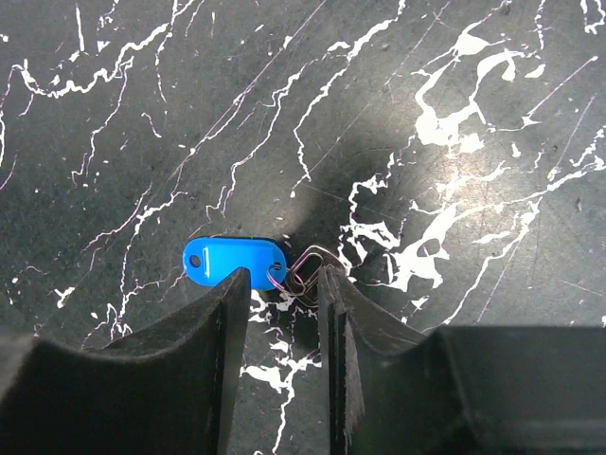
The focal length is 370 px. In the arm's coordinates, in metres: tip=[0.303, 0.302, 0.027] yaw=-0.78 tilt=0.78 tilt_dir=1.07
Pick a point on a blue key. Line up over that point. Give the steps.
Blue key: at (211, 258)
Going straight down, the gripper lands at: (288, 268)
Gap right in the image ≈ -0.035 m
Gap up in the image ≈ 0.002 m
Image right, in the arm's axes = (cos(yaw), sin(yaw)) = (cos(-0.78), sin(-0.78)) = (0.711, -0.703)
Image up, in the arm's axes = (-sin(yaw), cos(yaw)) = (0.703, 0.711)
Move = gap right × image right + gap up × image up = -0.035 × (0.711, -0.703) + 0.002 × (0.703, 0.711) = (-0.023, 0.026) m
Target = tip + move = (0.303, 0.302) + (-0.023, 0.026) = (0.280, 0.328) m
Distance to move = √((-0.023)² + 0.026²) = 0.035 m
Already lined up (within 0.02 m)? 0.035 ≥ 0.02, so no
